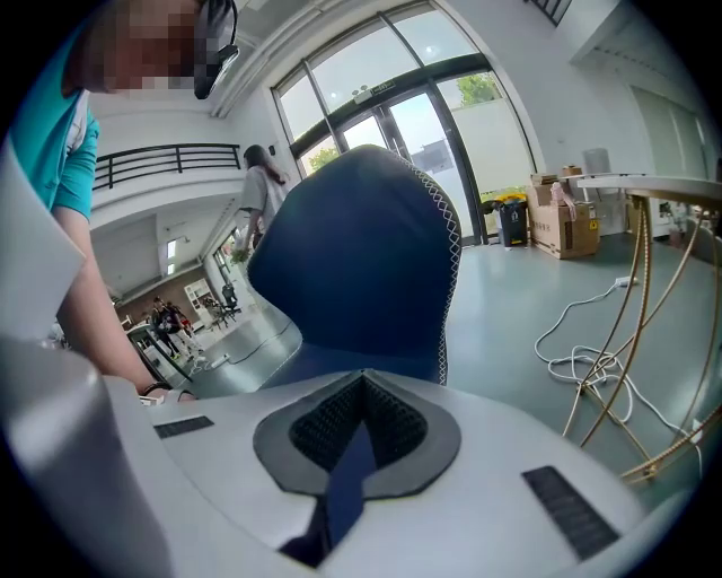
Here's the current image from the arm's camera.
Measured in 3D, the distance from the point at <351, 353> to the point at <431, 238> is 11.3 in.
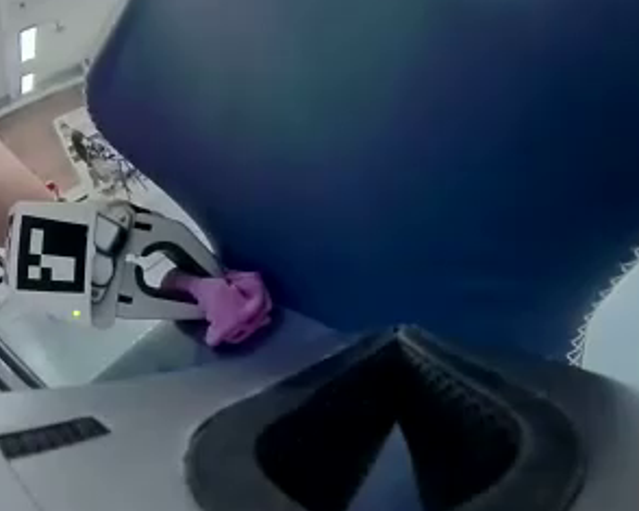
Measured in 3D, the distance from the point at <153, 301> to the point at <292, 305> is 4.9 in.
